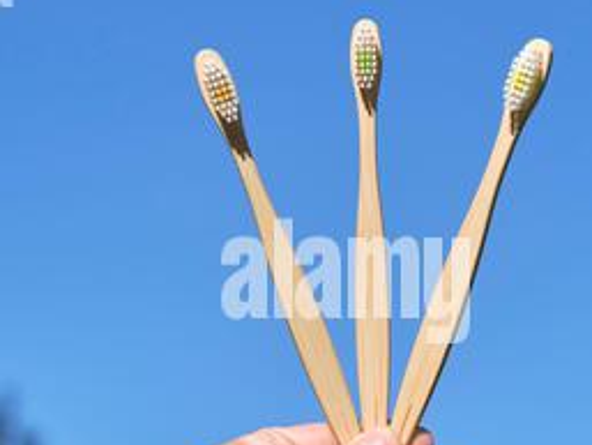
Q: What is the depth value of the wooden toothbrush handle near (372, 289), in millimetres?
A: 784 mm or so.
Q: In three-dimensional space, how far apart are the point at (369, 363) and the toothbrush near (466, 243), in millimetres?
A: I get 59 mm.
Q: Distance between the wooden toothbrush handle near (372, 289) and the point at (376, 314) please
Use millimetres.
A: It comes to 10 mm.
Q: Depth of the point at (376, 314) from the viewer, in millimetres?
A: I'd say 785 mm.
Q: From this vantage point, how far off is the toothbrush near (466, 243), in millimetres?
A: It's roughly 776 mm from the lens.
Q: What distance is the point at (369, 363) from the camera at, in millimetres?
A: The camera is 788 mm from the point at (369, 363).
